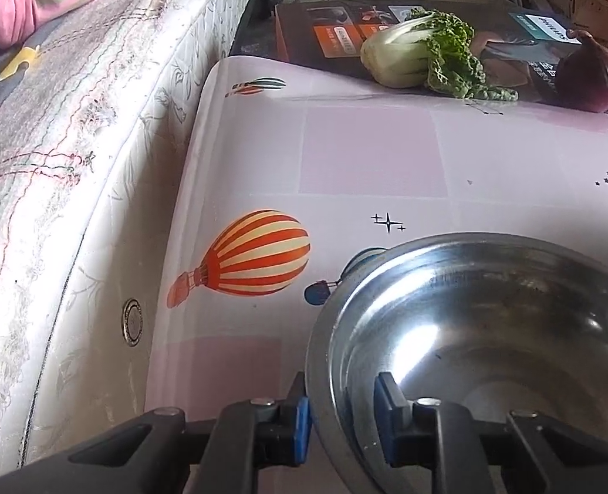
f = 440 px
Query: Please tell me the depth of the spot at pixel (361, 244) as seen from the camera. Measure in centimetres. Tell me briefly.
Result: The depth of the spot at pixel (361, 244) is 26.1 cm.
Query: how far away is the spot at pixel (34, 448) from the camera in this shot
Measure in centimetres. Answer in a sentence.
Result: The spot at pixel (34, 448) lies at roughly 21.4 cm from the camera.
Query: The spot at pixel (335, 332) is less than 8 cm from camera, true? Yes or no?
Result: no
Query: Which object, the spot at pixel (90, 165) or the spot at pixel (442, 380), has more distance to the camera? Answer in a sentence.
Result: Given the spot at pixel (90, 165) and the spot at pixel (442, 380), the farther one from the lens is the spot at pixel (90, 165).
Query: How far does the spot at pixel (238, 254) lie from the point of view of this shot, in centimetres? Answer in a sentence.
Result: From where the picture was taken, the spot at pixel (238, 254) is about 26.1 cm away.
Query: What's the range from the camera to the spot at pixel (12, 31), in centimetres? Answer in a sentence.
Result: In this image, the depth of the spot at pixel (12, 31) is roughly 41.0 cm.
